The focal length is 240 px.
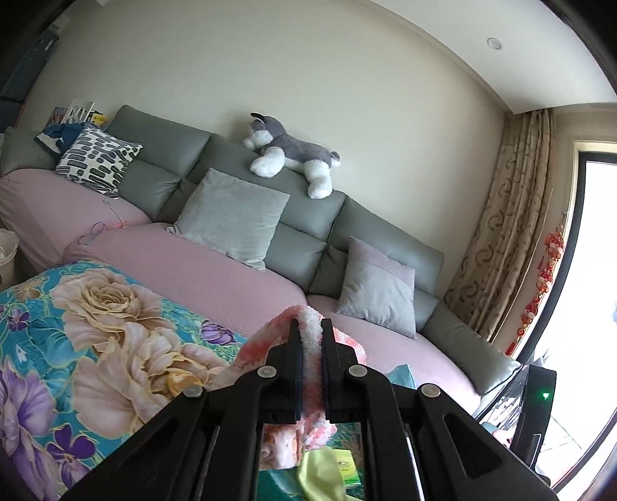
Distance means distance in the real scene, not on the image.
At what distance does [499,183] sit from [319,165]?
4.975 ft

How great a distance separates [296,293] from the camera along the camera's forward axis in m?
0.923

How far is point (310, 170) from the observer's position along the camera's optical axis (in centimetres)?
111.5

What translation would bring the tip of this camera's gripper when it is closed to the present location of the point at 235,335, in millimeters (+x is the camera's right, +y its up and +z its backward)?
(-145, -108, -321)

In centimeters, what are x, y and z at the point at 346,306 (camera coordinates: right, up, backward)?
(15.2, -15.8, -90.1)

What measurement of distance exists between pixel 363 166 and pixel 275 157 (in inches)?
22.94

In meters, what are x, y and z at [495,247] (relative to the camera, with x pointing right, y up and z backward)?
(1.359, 0.126, -1.312)

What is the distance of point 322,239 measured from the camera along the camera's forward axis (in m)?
1.178

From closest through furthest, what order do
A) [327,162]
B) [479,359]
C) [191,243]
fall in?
[191,243] → [479,359] → [327,162]

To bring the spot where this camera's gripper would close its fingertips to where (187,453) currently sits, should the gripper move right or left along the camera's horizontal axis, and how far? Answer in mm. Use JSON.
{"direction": "left", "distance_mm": 31}

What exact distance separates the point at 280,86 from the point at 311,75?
22.5 cm

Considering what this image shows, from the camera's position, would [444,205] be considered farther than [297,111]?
Yes

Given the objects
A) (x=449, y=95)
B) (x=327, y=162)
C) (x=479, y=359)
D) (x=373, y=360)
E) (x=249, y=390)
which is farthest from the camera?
(x=449, y=95)

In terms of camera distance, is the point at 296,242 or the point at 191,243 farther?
the point at 296,242

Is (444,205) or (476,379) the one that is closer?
(476,379)

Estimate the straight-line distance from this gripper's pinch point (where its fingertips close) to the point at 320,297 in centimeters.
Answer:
92.9

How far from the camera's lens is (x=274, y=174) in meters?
1.062

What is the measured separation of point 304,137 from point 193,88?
0.834m

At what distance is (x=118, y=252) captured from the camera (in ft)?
1.521

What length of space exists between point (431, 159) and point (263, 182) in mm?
1183

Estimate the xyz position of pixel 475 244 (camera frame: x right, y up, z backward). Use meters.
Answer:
(1.318, 0.168, -1.521)

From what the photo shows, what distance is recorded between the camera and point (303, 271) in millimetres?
1071

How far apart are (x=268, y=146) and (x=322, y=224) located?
511 millimetres

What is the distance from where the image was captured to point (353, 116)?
1258 mm

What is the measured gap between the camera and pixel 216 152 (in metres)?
1.043

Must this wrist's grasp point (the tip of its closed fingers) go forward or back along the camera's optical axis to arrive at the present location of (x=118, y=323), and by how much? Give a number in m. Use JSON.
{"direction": "forward", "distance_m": 0.147}

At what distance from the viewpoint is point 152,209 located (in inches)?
35.95
